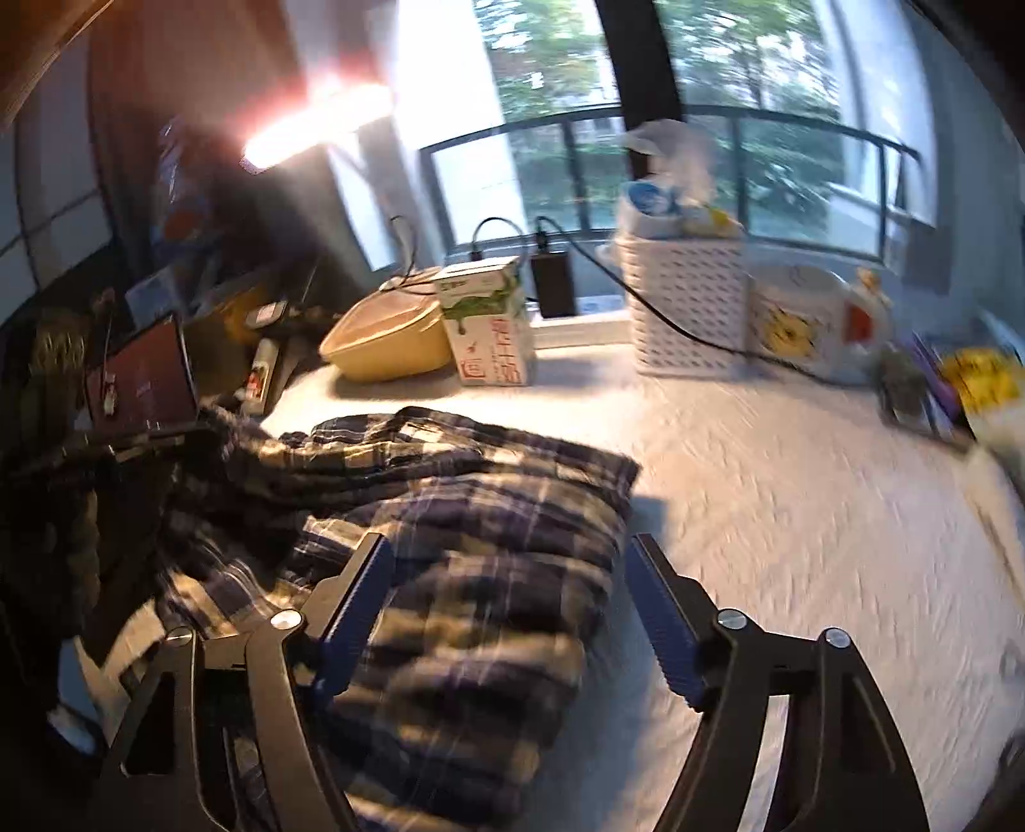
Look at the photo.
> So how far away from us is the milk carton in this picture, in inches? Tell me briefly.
It's roughly 11.8 inches from the lens.
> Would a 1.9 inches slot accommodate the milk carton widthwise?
no
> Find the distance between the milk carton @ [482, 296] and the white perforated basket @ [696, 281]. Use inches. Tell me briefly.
My estimate is 6.5 inches.
